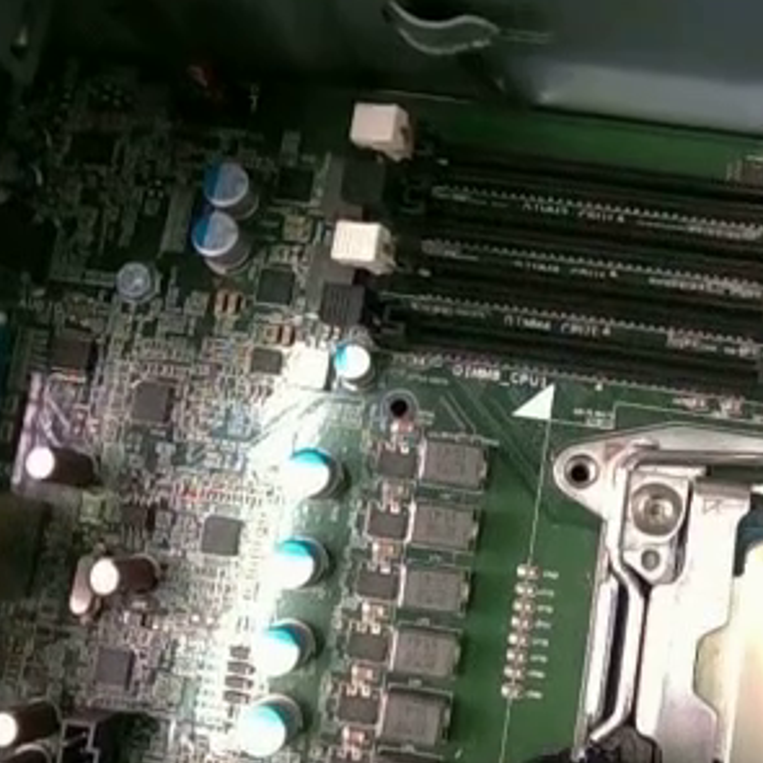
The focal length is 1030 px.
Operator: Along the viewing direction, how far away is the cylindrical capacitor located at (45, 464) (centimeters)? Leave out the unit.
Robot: 16.5
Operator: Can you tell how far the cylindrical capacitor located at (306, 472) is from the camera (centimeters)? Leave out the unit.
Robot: 16.8
